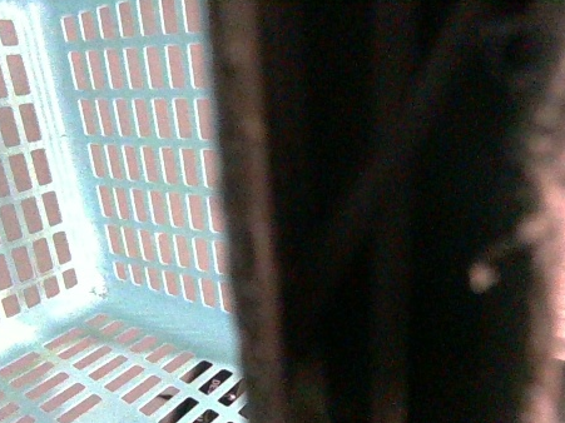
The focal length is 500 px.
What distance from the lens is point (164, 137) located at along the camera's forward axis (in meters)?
0.290

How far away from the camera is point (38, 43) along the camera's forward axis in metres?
0.301

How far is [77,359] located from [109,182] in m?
0.112

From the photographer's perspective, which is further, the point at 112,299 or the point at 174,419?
the point at 112,299

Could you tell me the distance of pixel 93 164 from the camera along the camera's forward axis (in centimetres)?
32.6

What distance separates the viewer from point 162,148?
0.965ft

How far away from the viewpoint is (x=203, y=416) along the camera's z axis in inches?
10.24

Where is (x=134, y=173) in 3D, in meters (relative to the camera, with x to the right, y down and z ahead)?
(-0.090, -0.023, 0.311)

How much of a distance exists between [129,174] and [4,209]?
0.251ft

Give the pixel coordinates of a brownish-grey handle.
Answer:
(406, 239)

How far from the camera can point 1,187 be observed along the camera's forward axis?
0.303 m

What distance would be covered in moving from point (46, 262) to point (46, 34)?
0.462ft

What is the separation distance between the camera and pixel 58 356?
1.013ft

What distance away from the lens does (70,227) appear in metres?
0.340

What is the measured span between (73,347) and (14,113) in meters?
0.146

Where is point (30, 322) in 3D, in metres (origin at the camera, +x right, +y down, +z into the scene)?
(-0.163, 0.072, 0.325)
